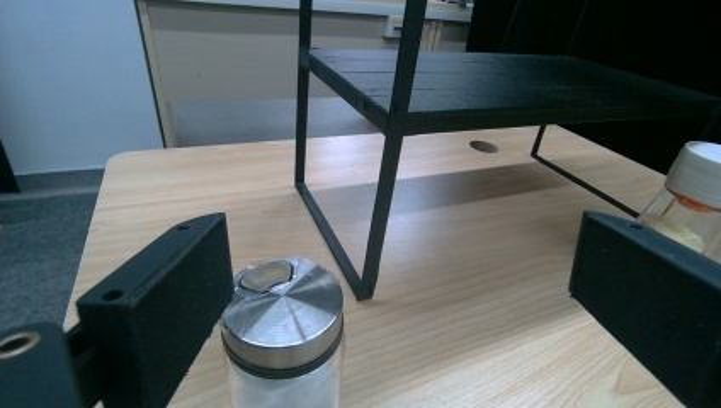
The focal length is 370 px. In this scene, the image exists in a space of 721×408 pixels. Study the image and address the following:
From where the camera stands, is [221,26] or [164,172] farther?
[221,26]

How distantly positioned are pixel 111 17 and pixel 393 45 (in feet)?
3.986

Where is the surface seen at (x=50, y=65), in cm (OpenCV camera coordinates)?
(-115.6, -51.7, 136.4)

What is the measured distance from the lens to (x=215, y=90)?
1.611 metres

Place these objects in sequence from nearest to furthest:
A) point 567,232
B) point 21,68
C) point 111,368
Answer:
point 111,368 < point 567,232 < point 21,68

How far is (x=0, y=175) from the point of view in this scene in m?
1.473

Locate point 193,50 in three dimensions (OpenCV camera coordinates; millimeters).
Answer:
(-683, -628, 1495)

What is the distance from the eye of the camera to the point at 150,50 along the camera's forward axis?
143.8 cm

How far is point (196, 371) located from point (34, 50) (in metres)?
1.619

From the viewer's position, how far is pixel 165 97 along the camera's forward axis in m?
1.547

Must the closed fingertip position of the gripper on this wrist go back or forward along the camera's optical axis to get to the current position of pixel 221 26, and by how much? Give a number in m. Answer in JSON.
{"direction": "forward", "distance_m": 1.376}

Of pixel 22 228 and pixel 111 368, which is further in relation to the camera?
pixel 22 228

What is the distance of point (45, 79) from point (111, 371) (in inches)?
71.60

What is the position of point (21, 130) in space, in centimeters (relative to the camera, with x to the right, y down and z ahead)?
(-132.9, -29.1, 143.6)

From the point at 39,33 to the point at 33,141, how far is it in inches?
16.96

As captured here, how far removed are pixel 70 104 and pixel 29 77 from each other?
0.462 feet

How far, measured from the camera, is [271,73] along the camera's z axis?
1666 mm

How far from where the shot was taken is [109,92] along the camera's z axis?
4.841 ft

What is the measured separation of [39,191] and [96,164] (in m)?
0.250

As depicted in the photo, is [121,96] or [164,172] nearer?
[164,172]

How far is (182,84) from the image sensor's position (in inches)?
60.77

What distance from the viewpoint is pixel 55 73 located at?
4.537ft

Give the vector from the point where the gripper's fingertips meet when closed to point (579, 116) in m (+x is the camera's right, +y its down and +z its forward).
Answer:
(0.195, -0.090, 0.231)

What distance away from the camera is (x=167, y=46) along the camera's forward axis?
145.6cm

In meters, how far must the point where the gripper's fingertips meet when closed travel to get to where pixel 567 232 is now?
0.476

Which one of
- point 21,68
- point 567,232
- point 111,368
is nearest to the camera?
point 111,368

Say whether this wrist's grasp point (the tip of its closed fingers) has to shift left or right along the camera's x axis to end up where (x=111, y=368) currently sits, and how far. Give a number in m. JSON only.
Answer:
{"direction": "left", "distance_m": 0.051}
